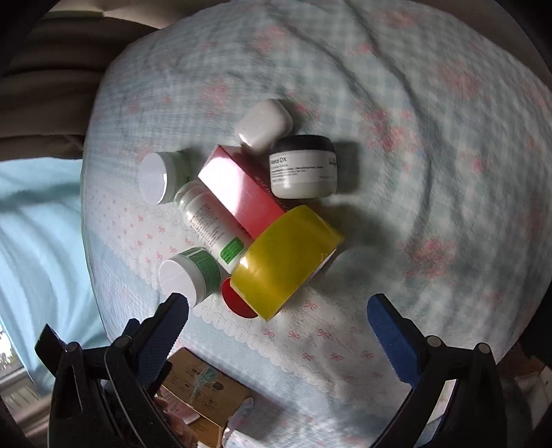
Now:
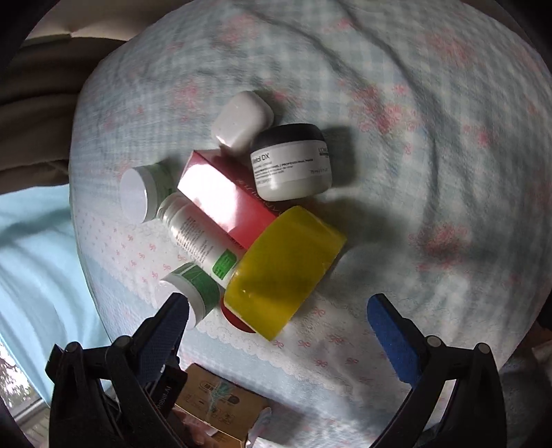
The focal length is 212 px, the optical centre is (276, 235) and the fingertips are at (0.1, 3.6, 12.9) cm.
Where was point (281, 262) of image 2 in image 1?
[284, 253]
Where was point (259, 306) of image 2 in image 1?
[258, 292]
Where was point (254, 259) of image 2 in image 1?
[259, 248]
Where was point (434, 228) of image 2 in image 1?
[422, 239]
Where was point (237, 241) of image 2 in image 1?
[247, 230]
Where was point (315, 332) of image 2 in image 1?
[305, 324]
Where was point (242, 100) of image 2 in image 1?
[267, 107]
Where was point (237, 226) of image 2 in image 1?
[249, 217]
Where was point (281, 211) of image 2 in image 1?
[289, 208]
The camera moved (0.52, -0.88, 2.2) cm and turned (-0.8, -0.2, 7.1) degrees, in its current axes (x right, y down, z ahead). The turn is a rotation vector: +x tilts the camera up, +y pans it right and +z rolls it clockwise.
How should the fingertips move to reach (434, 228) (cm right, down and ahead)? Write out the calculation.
Match in image 1: (422, 239)
Lens distortion: too large to triangulate
Estimated depth ≈ 12.8 cm
Right of the camera ≈ 12.1 cm
Down from the camera ≈ -0.6 cm
From the fingertips = (right, down, depth) − fingertips = (12.1, -0.6, 12.8) − (0.1, 3.6, 12.9) = (12.0, -4.2, -0.1) cm
Would the fingertips close on that exact spot? no
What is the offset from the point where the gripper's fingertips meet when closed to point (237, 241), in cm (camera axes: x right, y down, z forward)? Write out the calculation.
Match in image 1: (247, 230)
Lens distortion: small
Without the rotation = (247, 230) rotated by (0.8, 0.2, -7.1) degrees = (247, 231)
Disparity in x = 247 − 237 = 10 px
Pixels from centre = 247 − 276 = -29 px
Depth = (focal length × move right − pixels from centre × move ahead) / disparity = (212 × 0.52 − (-29) × 2.2) / 10 = (110.24 − (-63.8)) / 10 = 174.04 / 10 = 17.4 cm
Right of the camera = (x − centre x) × depth / focal length = (237 − 276) × 17.4 / 212 = -3.2 cm
Down from the camera = (y − centre y) × depth / focal length = (241 − 235) × 17.4 / 212 = 0.5 cm
From the fingertips = (right, down, depth) − fingertips = (-3.2, 0.5, 17.4) − (0.1, 3.6, 12.9) = (-3.3, -3.1, 4.5) cm
Would the fingertips close on that exact spot? no
